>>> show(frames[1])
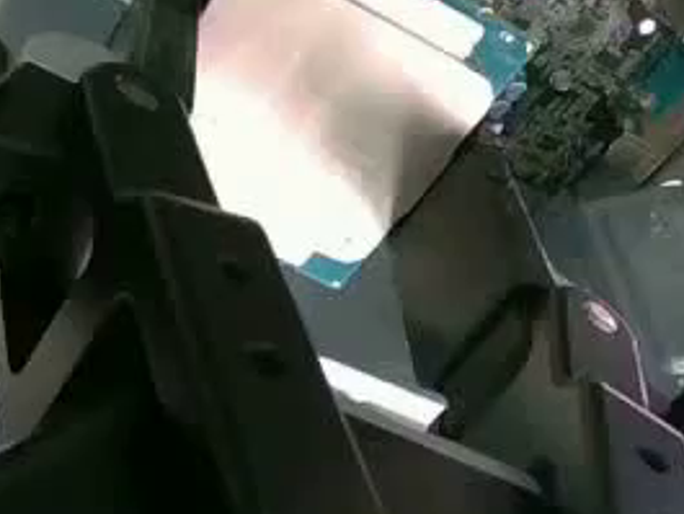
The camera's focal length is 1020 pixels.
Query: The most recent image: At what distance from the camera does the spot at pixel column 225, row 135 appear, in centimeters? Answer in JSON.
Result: {"answer_cm": 14.5}
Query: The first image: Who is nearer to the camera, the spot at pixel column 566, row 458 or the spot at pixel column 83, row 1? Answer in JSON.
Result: {"answer": "spot at pixel column 566, row 458"}
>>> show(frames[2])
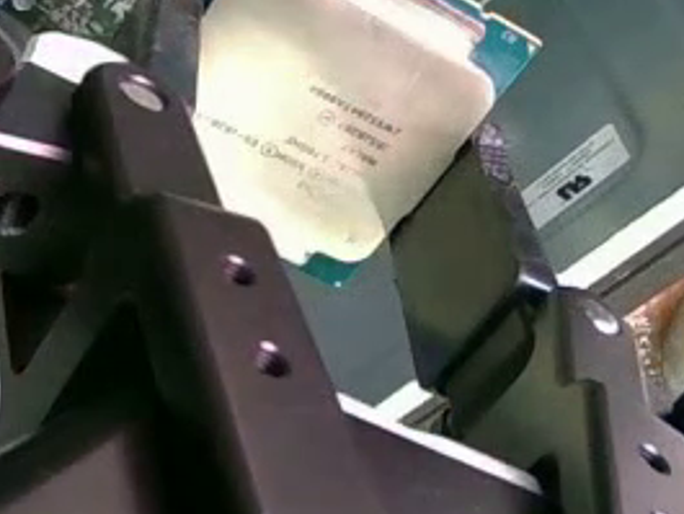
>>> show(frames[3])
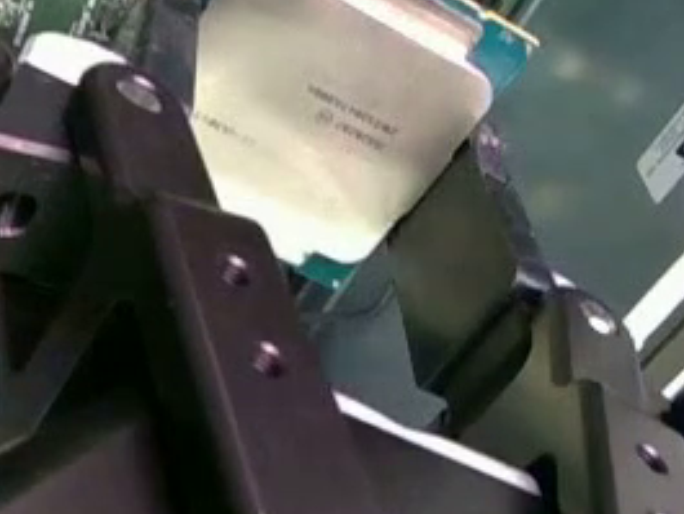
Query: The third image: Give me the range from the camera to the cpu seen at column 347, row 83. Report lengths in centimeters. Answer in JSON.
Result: {"answer_cm": 14.3}
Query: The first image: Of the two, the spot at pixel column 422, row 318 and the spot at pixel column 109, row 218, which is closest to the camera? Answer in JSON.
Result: {"answer": "spot at pixel column 109, row 218"}
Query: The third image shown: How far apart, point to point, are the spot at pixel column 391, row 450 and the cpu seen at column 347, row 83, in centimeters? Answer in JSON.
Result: {"answer_cm": 6.6}
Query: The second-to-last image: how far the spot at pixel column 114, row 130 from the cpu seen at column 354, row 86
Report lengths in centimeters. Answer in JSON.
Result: {"answer_cm": 5.4}
